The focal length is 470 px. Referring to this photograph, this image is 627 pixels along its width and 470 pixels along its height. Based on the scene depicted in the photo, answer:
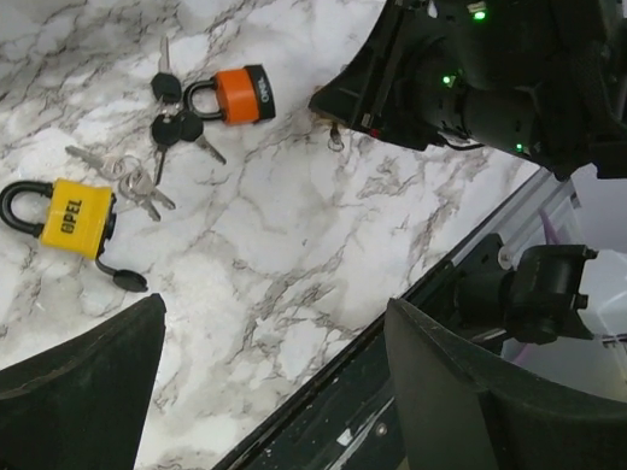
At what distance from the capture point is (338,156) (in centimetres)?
46.2

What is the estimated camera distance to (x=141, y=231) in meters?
0.34

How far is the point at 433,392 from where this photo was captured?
0.331 feet

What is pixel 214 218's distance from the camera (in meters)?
0.38

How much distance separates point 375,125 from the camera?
1.097 ft

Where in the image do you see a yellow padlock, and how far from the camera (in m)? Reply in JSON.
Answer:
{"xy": [75, 215], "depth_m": 0.292}

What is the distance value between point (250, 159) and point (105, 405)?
319 mm

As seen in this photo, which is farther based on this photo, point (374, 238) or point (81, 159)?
point (374, 238)

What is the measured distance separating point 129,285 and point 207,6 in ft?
0.78

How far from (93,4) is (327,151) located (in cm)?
22.5

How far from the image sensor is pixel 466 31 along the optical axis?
0.22 metres

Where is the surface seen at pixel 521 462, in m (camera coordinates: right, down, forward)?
(0.027, 0.030, 0.062)

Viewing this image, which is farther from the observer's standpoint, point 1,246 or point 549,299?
point 549,299

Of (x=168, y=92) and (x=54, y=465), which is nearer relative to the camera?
(x=54, y=465)

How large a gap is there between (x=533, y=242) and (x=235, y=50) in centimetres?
46.9

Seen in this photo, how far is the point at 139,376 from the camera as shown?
12.3cm

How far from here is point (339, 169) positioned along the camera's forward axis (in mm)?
461

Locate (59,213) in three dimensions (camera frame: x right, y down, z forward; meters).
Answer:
(-0.158, -0.013, 0.288)
